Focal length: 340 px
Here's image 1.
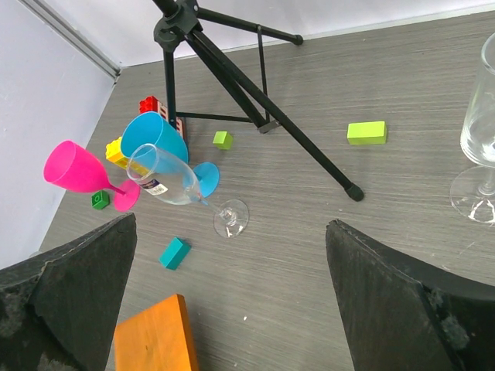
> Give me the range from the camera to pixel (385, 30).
0.569m
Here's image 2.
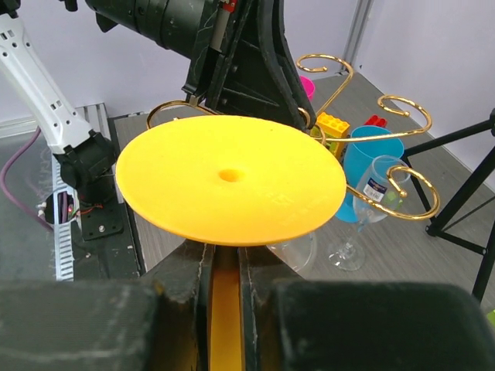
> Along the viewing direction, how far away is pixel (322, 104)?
0.878m
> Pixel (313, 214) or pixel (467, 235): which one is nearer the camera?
pixel (313, 214)
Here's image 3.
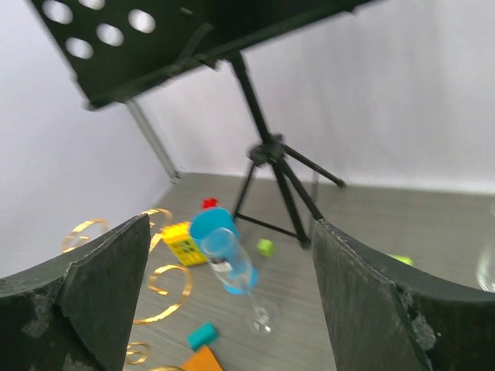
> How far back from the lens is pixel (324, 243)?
0.128m
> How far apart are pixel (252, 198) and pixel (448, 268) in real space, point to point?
0.463m
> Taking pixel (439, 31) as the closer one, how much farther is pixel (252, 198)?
0.348m
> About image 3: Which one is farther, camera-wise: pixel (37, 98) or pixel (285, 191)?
pixel (37, 98)
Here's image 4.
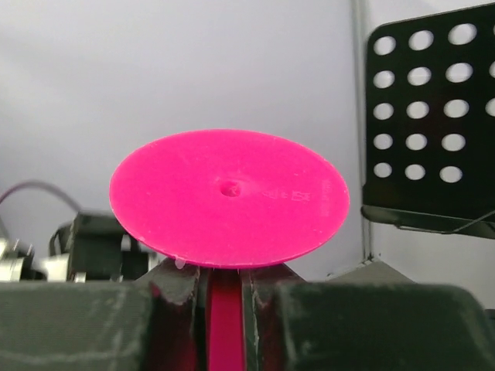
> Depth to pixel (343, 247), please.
1.161m
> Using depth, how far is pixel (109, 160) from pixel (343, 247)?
0.804m
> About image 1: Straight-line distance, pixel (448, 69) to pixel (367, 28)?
0.168m
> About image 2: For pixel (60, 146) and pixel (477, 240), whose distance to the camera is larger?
pixel (477, 240)
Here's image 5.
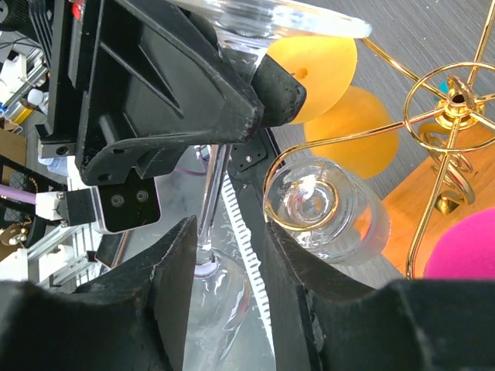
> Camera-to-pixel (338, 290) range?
0.072m
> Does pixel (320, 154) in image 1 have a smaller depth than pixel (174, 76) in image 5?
no
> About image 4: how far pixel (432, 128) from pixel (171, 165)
0.428m
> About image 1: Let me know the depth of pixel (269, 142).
0.588m
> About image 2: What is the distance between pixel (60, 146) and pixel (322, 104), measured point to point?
0.630m
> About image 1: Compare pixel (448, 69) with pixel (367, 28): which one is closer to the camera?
pixel (448, 69)
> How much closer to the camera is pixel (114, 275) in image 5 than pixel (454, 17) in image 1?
0.439m
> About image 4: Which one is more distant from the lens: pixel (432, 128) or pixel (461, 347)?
pixel (432, 128)
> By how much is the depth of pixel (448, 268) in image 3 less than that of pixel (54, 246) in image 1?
0.198m
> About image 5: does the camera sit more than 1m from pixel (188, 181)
no
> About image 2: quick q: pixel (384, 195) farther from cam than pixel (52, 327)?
yes
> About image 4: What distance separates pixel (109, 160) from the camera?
0.805m
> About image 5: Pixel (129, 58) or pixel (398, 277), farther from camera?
pixel (398, 277)
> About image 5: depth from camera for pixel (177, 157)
0.191m
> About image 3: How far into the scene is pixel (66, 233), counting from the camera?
0.880m
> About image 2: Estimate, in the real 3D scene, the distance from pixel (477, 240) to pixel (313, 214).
0.666m
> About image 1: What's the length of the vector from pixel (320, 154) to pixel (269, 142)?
0.162m
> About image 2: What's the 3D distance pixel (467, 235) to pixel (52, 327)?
0.734m
